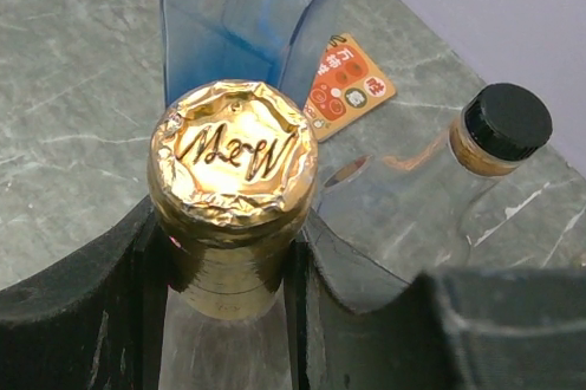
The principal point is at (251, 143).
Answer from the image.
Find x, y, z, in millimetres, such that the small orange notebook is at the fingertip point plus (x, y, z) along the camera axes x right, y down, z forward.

(101, -72, 339)

